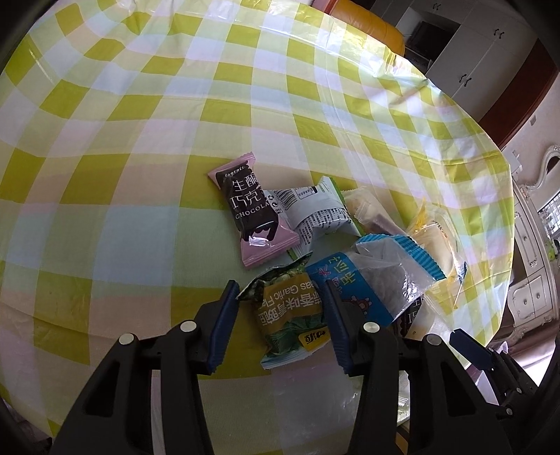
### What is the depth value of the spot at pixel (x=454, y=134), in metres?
0.34m

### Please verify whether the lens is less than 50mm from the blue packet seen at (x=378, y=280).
no

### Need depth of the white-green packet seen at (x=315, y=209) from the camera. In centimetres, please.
14cm

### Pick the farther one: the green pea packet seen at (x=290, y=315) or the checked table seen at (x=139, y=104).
the checked table

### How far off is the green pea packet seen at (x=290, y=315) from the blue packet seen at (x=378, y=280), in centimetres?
6cm

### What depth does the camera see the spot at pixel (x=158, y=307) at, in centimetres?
11cm

